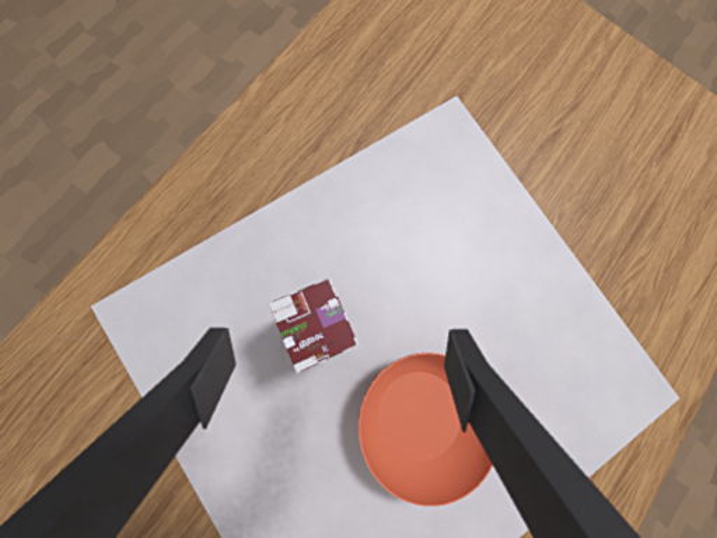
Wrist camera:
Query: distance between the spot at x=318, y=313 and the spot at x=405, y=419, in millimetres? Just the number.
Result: 185
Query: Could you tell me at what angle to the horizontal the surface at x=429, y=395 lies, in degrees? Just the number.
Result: 0
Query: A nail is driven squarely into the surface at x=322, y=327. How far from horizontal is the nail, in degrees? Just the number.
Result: 90
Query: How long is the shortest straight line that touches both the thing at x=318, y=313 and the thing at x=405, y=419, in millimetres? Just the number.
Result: 41
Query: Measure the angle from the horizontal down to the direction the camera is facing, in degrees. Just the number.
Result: 79
